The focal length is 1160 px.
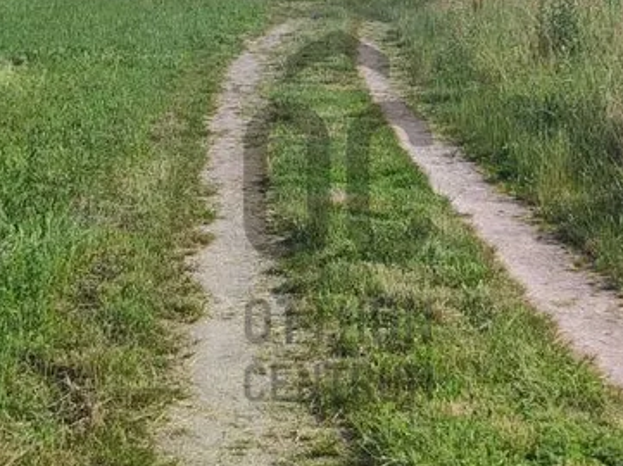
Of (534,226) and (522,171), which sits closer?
(534,226)

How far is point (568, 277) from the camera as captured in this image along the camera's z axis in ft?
20.6

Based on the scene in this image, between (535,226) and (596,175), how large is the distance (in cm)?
95

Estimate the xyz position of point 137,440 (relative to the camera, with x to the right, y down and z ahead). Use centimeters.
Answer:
(-60, 71, 401)

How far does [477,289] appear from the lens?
5659mm

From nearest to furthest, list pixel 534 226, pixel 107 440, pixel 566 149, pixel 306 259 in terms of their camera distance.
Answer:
pixel 107 440
pixel 306 259
pixel 534 226
pixel 566 149

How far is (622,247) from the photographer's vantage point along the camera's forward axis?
651 cm

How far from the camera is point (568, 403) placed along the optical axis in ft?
14.2

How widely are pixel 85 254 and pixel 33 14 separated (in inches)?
651

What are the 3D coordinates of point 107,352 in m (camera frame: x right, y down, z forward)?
(-0.82, 0.48, 4.70)

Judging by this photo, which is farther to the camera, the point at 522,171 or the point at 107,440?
the point at 522,171

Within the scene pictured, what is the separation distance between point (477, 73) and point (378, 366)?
30.1 ft

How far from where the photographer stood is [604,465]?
3.75 m

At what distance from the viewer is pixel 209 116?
37.8 feet

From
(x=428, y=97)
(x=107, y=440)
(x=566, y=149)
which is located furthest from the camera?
(x=428, y=97)

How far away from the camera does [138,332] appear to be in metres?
5.05

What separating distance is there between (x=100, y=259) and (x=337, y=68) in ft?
32.9

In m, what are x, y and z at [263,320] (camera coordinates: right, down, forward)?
(-0.22, 0.41, 5.42)

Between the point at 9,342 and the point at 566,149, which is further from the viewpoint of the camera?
the point at 566,149

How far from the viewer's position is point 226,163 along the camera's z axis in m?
9.18

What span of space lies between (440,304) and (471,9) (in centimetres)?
1377

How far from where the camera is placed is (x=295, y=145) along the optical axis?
9613 millimetres

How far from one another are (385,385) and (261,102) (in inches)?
325
